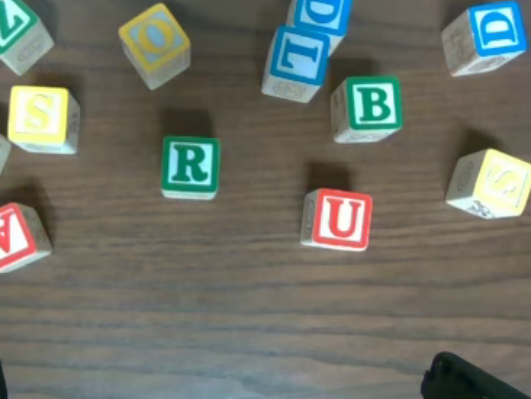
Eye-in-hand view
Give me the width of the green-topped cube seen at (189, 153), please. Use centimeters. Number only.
3.0
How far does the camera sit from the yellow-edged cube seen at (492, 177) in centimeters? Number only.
25.7
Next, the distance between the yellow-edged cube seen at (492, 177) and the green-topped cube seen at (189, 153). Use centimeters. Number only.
16.7
